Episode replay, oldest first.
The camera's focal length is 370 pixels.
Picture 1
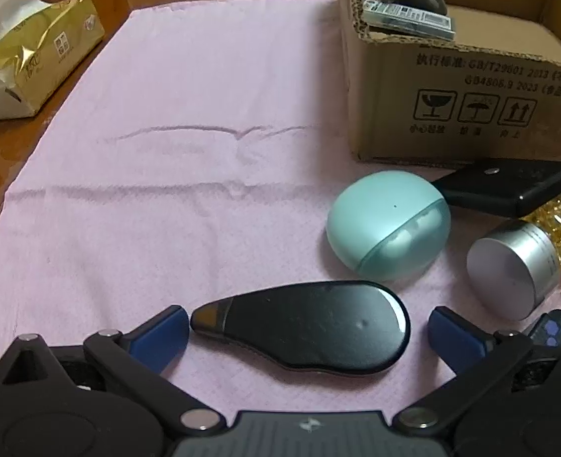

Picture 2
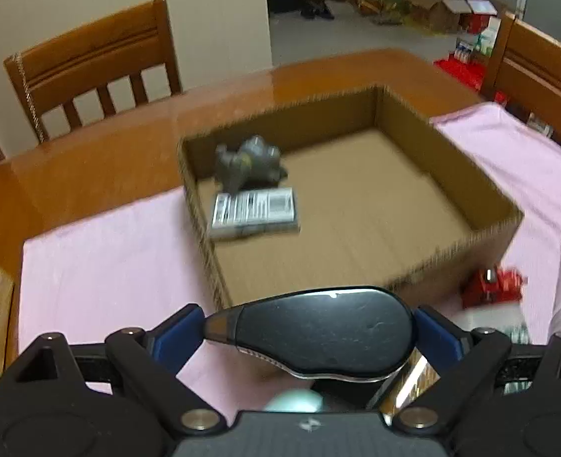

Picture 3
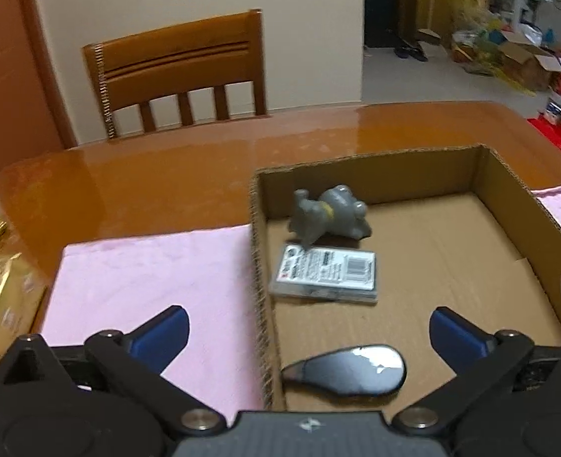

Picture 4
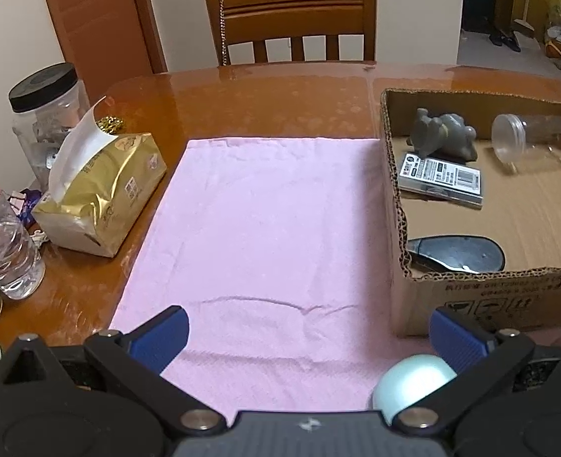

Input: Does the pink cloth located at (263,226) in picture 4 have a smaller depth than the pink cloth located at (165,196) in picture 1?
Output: nope
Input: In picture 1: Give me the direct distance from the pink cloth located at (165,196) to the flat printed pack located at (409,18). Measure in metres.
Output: 0.229 m
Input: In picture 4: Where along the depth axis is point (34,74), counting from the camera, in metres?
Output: 0.370 m
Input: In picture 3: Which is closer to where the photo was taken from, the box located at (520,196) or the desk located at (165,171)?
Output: the box
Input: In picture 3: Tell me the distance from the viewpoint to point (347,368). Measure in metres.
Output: 0.241 m
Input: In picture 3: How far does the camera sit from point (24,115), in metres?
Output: 1.502 m
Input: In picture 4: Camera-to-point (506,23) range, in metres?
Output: 2.796 m
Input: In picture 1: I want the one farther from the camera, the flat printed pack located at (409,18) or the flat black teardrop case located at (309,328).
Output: the flat printed pack
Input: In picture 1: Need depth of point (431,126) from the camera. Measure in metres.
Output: 0.174 m
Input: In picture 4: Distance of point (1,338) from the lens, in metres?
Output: 0.284 m
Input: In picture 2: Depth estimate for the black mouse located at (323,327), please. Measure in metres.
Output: 0.133 m
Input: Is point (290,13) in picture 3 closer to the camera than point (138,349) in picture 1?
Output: nope
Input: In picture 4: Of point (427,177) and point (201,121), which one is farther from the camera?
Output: point (201,121)
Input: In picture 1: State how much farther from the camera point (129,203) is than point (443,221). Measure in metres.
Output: 0.037 m
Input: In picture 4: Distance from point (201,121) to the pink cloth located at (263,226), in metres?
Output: 0.228 m
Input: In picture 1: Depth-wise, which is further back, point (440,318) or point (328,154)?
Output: point (328,154)
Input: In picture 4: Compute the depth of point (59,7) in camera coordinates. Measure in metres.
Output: 1.113 m
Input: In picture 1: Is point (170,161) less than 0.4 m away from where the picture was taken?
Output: yep
